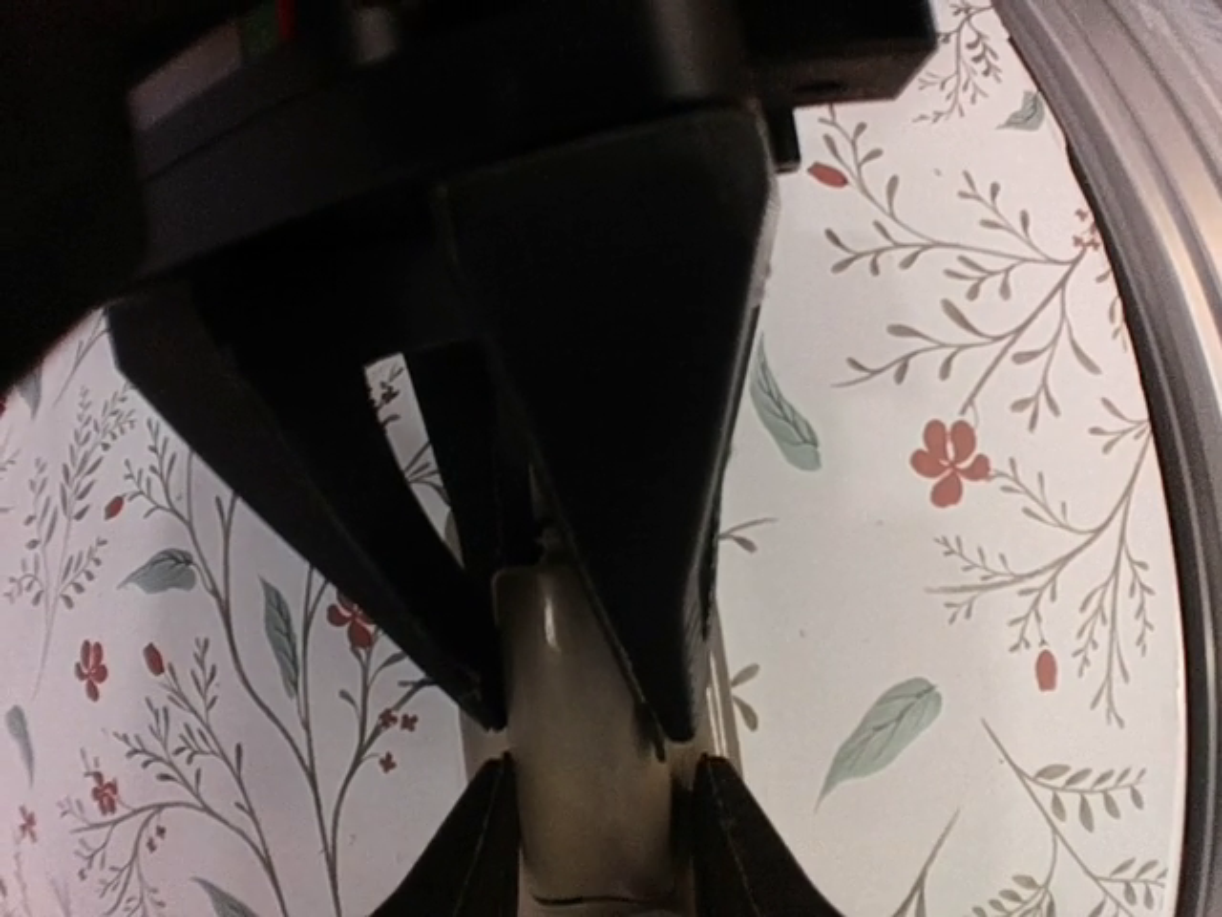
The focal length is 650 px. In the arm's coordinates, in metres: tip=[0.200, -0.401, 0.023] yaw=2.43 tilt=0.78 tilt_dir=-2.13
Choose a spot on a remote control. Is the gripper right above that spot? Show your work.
Remote control: at (583, 824)
Spot straight below the gripper: (608, 780)
Error right in the image ≈ -0.002 m
Error up in the image ≈ -0.006 m
Image right, in the arm's axes = (cos(yaw), sin(yaw)) = (cos(2.43), sin(2.43)) = (-0.757, 0.653)
Image up, in the arm's axes = (-sin(yaw), cos(yaw)) = (-0.653, -0.757)
Move = error right × image right + error up × image up = -0.002 × (-0.757, 0.653) + (-0.006) × (-0.653, -0.757) = (0.005, 0.003) m
Goal = tip + move = (0.200, -0.401) + (0.005, 0.003) = (0.205, -0.398) m
Distance to move = √(0.005² + 0.003²) = 0.006 m
Lined up (within 0.02 m)? 0.006 < 0.02, so yes
